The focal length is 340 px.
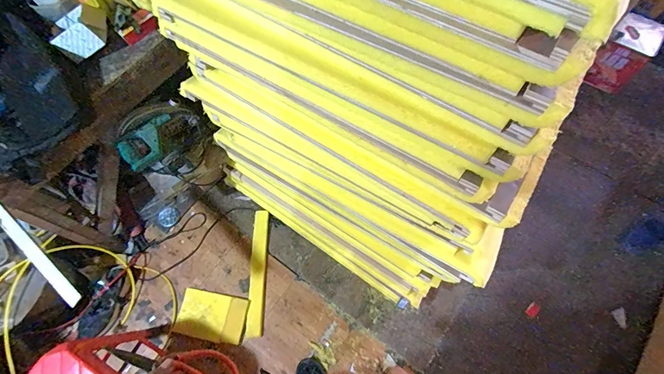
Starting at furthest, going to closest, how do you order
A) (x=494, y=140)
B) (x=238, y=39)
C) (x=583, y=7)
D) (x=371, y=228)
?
1. (x=371, y=228)
2. (x=238, y=39)
3. (x=494, y=140)
4. (x=583, y=7)

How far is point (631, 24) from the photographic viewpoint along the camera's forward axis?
1.571 m

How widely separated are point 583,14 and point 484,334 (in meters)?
1.175

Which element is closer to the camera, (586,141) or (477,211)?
(477,211)

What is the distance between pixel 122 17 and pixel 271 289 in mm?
1072

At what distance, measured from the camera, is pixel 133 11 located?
1111mm

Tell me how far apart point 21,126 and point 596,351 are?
203.0cm

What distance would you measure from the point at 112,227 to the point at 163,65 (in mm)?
680

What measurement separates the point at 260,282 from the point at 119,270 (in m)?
0.562

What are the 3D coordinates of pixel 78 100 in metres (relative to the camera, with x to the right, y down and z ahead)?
(-0.772, -0.265, 1.050)

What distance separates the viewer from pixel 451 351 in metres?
1.277

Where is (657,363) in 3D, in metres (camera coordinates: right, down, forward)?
(1.079, 0.586, 1.143)

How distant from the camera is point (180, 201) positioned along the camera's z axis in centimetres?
151.3

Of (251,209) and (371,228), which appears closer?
(371,228)

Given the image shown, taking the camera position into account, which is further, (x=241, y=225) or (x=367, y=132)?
(x=241, y=225)

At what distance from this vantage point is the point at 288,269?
1.397 metres

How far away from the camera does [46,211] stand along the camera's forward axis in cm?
112.6

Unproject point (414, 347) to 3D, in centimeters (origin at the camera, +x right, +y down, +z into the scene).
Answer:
(30.6, 59.7, 128.2)

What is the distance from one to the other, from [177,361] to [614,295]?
156.5cm

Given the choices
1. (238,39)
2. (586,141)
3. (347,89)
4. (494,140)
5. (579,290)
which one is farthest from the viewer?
(586,141)

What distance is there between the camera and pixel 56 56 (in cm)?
104.6

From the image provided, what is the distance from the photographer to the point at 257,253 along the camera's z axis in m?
1.422

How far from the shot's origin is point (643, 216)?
1462 millimetres
